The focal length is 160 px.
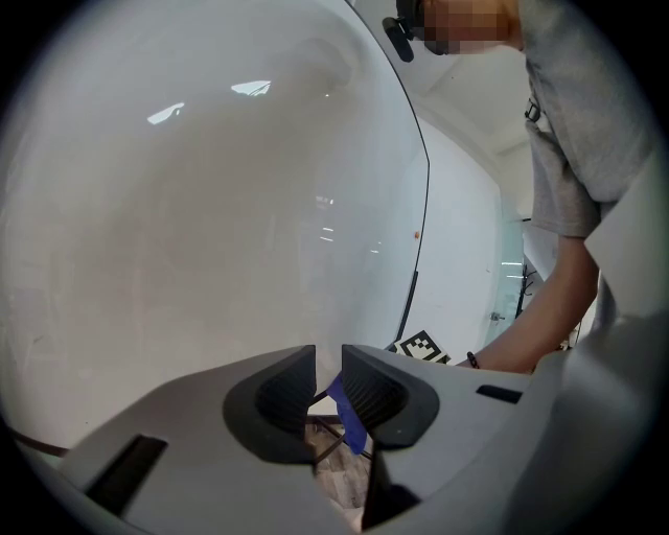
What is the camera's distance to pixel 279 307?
0.517 ft

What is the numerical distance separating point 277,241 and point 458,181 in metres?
1.582

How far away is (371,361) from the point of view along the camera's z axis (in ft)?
0.261

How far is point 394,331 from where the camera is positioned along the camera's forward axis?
0.610 meters

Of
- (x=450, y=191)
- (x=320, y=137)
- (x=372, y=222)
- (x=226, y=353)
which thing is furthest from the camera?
(x=450, y=191)

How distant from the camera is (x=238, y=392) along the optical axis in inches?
1.87

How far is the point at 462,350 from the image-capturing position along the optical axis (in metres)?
1.043

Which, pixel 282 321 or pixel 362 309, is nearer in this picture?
pixel 282 321

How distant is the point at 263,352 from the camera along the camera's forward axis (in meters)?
0.150

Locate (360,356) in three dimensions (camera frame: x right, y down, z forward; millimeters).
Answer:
(16, 54, 86)

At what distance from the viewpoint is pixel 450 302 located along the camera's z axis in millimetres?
1040

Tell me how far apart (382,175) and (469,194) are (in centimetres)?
140.3

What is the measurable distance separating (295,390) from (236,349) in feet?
0.276

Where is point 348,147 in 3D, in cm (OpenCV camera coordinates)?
(2.1, -16.9, 19.1)

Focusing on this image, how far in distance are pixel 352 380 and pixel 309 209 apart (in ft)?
0.531

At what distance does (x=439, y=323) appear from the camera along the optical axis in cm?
103.7

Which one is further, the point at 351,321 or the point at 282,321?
the point at 351,321
